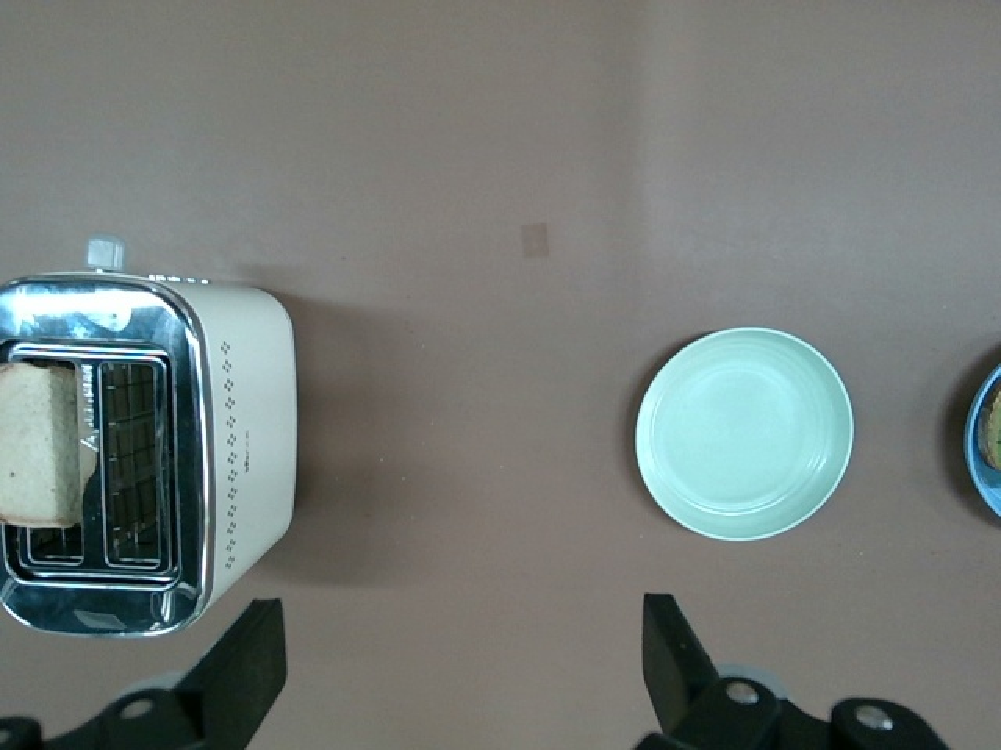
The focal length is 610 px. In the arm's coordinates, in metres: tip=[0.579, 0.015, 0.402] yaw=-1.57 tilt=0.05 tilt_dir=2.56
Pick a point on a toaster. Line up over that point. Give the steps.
Toaster: at (182, 363)
Going straight down, the gripper lands at: (507, 390)
Offset right in the picture ≈ -0.204 m
Offset up in the picture ≈ 0.049 m
Picture right, in the arm's axes = (cos(yaw), sin(yaw)) = (cos(-1.57), sin(-1.57)) = (0.001, -1.000)
Picture up, in the arm's axes = (-sin(yaw), cos(yaw)) = (1.000, 0.001)
Move = offset right × picture right + offset up × picture up = -0.204 × (0.001, -1.000) + 0.049 × (1.000, 0.001) = (0.049, 0.204) m
Goal = tip + move = (0.579, 0.015) + (0.049, 0.204) = (0.628, 0.219) m
Distance to move = √(0.049² + 0.204²) = 0.210 m
Lined up before moving (within 0.02 m)? 0.210 ≥ 0.02, so no
